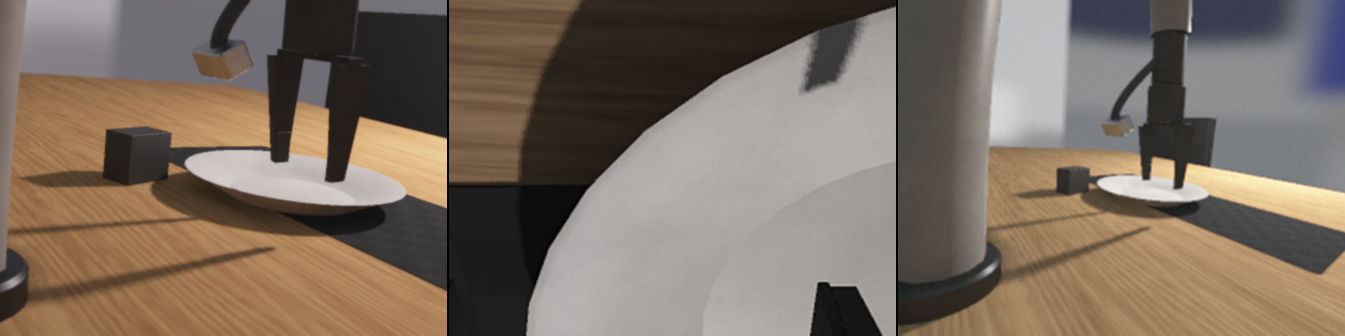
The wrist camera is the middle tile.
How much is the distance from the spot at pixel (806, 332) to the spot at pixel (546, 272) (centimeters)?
Around 9 cm.
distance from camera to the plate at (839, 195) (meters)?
Close to 0.16 m.
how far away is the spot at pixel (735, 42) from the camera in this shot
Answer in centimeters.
Around 14 cm.
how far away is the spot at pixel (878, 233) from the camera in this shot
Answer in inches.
Roughly 6 in.
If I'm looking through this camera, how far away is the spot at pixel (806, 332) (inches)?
Depth: 7 in.
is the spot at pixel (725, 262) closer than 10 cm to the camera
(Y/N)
N
